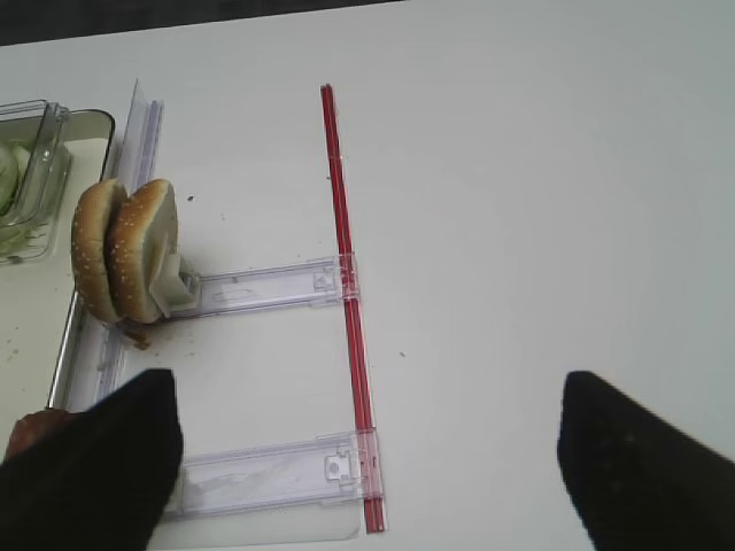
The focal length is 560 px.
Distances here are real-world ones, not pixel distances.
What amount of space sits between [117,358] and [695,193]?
44.1cm

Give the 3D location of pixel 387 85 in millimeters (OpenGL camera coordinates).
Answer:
(16, 166, -539)

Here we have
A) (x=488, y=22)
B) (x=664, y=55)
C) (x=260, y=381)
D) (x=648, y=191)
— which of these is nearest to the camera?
(x=260, y=381)

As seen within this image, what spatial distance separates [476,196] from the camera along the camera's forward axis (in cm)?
44.8

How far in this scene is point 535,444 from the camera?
33.0 cm

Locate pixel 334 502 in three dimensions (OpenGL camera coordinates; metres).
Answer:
(-0.020, -0.137, -0.317)

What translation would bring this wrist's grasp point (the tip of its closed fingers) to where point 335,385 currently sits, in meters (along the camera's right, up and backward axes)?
(-0.022, -0.048, -0.240)

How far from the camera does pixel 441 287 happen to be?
1.309 ft

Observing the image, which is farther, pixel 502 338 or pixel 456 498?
pixel 502 338

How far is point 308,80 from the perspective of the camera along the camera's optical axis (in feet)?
1.804

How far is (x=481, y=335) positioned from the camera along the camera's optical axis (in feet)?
1.228

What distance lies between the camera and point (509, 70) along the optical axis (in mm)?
542

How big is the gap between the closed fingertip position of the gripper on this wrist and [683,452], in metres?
0.059

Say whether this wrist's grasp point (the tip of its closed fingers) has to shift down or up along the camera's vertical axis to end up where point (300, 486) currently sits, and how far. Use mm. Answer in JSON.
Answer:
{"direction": "down", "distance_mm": 98}

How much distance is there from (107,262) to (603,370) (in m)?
0.312

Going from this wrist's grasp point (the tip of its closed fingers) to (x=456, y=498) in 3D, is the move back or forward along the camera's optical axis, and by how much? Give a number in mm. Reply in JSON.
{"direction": "forward", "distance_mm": 196}

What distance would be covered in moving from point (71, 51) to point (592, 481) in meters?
0.666

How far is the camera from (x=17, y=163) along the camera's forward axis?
46.0 centimetres

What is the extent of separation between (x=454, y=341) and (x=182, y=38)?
1.485 ft

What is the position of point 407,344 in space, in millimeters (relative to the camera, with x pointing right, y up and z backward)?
(24, -58, -373)

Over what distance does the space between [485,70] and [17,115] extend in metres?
0.416

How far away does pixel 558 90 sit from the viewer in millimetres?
520

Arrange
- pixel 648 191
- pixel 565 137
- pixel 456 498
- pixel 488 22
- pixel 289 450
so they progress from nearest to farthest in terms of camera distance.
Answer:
pixel 456 498, pixel 289 450, pixel 648 191, pixel 565 137, pixel 488 22

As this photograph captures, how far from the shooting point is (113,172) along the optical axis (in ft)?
1.577

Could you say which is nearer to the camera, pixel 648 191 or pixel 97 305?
pixel 97 305

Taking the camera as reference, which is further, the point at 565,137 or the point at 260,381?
the point at 565,137

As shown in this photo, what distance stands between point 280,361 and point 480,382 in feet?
0.428
